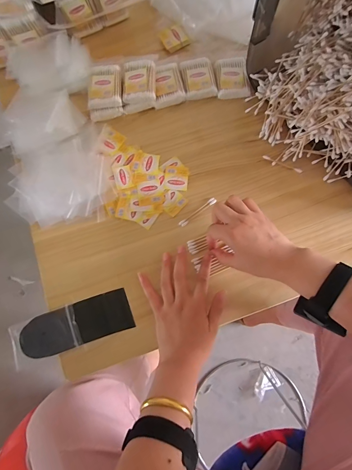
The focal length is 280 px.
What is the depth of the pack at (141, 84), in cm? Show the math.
Edges: (139, 59), (139, 103)
Physical size ~ 7.5 cm
Size in pixels = 103 - 59 = 44 px
Distance = focal length * physical size / size in pixels = 280 * 7.5 / 44 = 47.7 cm
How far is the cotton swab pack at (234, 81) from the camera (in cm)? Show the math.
Edges: (229, 58), (234, 99)
Physical size ~ 7.4 cm
Size in pixels = sqrt((234 - 229)**2 + (99 - 58)**2) = 41 px
Distance = focal length * physical size / size in pixels = 280 * 7.4 / 41 = 50.5 cm
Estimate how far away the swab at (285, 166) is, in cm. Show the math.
Edges: (262, 157), (302, 173)
Physical size ~ 7.2 cm
Size in pixels = sqrt((302 - 262)**2 + (173 - 157)**2) = 43 px
Distance = focal length * physical size / size in pixels = 280 * 7.2 / 43 = 46.9 cm
